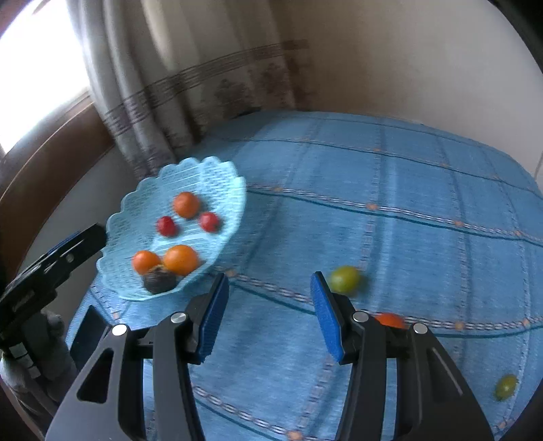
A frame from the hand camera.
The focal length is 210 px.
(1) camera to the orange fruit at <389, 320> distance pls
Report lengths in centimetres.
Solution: 12.9cm
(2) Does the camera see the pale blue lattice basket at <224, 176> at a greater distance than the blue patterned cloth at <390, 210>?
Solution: yes
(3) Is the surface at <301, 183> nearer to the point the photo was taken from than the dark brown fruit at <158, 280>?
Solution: no
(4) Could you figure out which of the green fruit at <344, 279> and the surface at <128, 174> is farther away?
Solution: the surface at <128, 174>
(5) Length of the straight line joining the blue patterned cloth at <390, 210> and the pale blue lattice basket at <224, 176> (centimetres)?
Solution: 21.8cm
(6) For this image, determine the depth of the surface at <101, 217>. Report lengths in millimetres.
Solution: 337mm
